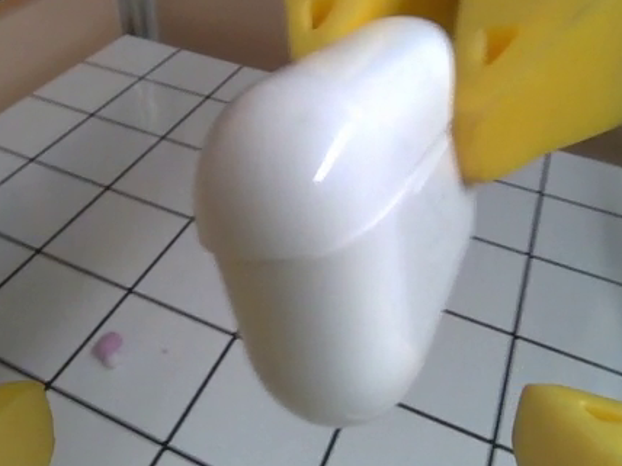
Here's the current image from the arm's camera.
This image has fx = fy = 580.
Prompt: Quick one: the spot at x=531, y=262 nearer the lens than the case seen at x=334, y=215? Return JSON.
Response: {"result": false}

Prompt: Quick one: the spot at x=430, y=55 nearer the lens than the pale purple earbud seen at x=108, y=350? Return JSON.
Response: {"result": true}

Prompt: Quick one: the spot at x=455, y=6 nearer the lens than the spot at x=307, y=0? Return JSON.
Response: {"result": false}

Prompt: Quick one: the spot at x=525, y=74 nearer the lens than the spot at x=256, y=76? Return JSON.
Response: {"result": true}

Prompt: What's the spatial distance between the case seen at x=334, y=215 and the pale purple earbud seen at x=108, y=350 in centimeters? Return JSON.
Response: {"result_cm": 40.7}

